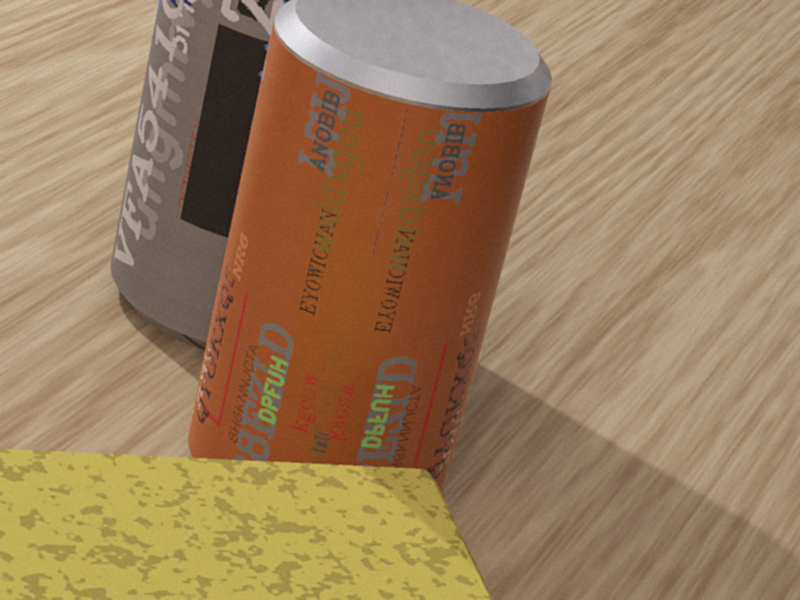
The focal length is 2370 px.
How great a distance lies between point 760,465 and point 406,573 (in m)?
0.191

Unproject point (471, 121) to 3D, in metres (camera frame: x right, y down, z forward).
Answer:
(0.016, -0.040, 0.527)

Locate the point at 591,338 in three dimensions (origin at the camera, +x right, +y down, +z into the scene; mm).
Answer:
(57, 11, 707)

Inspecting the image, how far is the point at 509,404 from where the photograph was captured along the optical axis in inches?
25.96

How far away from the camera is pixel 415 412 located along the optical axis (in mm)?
564

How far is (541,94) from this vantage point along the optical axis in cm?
54.2

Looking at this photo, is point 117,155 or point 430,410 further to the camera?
point 117,155

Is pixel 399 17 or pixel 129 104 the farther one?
pixel 129 104

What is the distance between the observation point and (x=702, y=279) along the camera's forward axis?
763 millimetres

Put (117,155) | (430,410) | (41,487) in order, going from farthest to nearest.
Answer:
(117,155)
(430,410)
(41,487)

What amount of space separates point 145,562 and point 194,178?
0.167 metres

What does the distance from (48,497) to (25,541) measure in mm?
18

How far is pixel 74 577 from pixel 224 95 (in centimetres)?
17.9

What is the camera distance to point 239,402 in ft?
1.860

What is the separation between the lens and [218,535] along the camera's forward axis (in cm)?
49.4

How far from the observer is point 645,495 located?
631 millimetres

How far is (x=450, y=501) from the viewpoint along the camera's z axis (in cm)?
60.6
